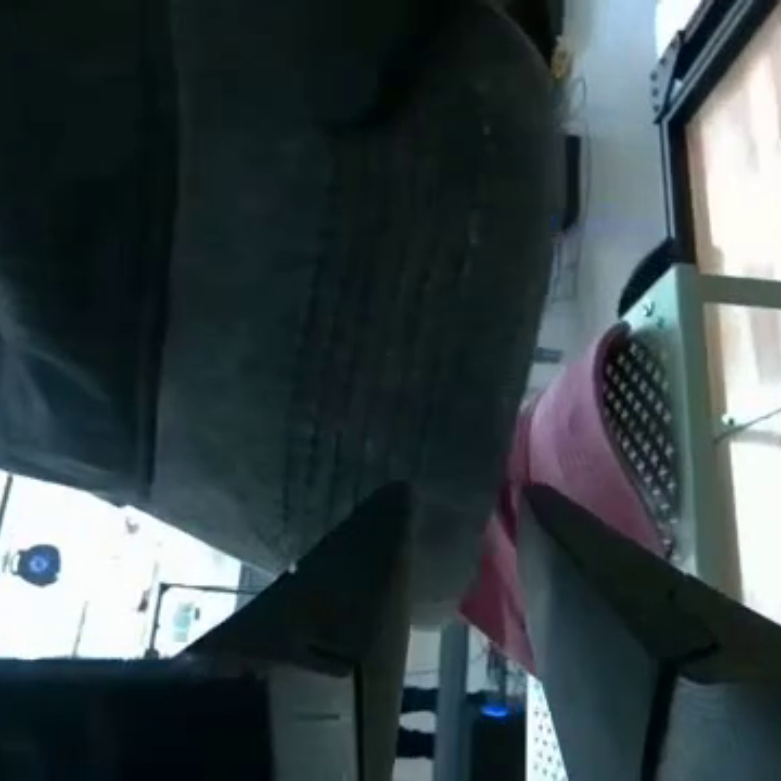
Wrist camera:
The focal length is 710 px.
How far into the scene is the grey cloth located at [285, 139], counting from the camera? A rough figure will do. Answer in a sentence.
The z-distance from the camera to the grey cloth located at [285, 139] is 10 cm.

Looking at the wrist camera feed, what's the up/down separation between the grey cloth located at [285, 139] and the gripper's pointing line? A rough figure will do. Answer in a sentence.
Seen from the wrist camera, the grey cloth located at [285, 139] sits off the gripper axis vertically, at 6 cm up.

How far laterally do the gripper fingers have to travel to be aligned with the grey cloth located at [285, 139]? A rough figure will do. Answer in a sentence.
To line the gripper up with the grey cloth located at [285, 139], it needs to move 3 cm left.

